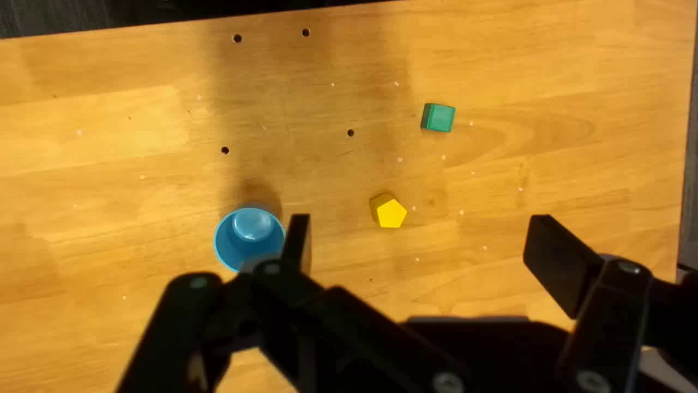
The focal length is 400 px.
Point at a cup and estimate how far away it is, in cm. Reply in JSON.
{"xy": [240, 242], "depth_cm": 53.0}
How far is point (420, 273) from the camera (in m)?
0.566
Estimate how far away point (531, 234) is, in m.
0.158
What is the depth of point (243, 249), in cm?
52.7
